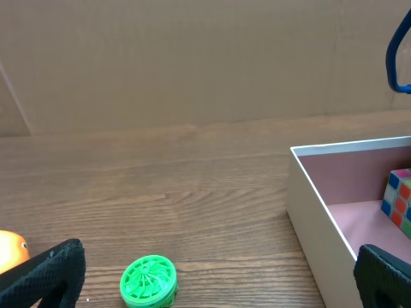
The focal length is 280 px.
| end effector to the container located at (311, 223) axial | 13.3 cm |
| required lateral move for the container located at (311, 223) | right |
